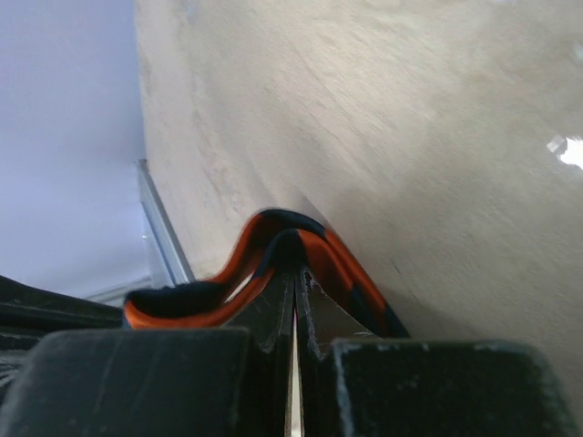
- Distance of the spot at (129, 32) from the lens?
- In this image, the depth of the spot at (129, 32) is roughly 35.0 centimeters.
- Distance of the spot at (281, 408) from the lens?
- In this image, the depth of the spot at (281, 408) is roughly 6.1 centimeters.
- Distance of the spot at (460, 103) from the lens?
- In this image, the depth of the spot at (460, 103) is roughly 8.0 centimeters.
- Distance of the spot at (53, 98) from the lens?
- In this image, the depth of the spot at (53, 98) is roughly 37.6 centimeters.
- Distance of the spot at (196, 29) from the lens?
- In this image, the depth of the spot at (196, 29) is roughly 20.3 centimeters.
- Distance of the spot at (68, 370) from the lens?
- In this image, the depth of the spot at (68, 370) is roughly 3.1 centimeters.
